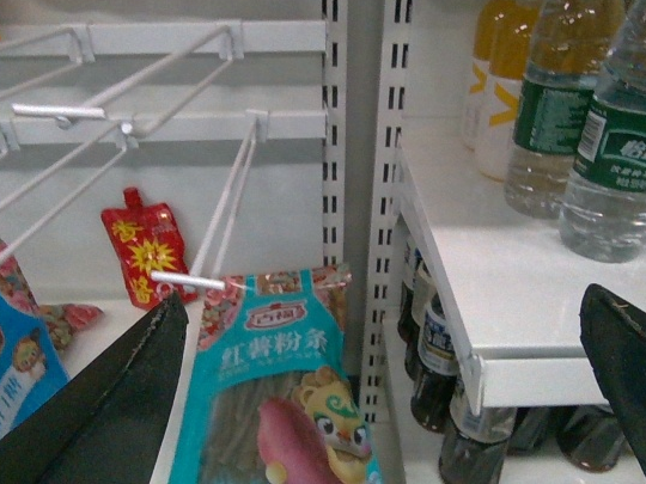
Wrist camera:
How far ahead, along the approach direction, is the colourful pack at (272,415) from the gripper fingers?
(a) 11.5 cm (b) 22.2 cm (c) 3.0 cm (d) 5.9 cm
b
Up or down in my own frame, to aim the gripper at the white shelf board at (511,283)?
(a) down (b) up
a
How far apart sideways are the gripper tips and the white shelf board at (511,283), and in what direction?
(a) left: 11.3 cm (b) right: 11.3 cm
b
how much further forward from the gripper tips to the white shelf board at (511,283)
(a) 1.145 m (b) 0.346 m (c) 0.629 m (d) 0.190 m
d
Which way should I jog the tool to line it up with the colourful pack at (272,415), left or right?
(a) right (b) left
b
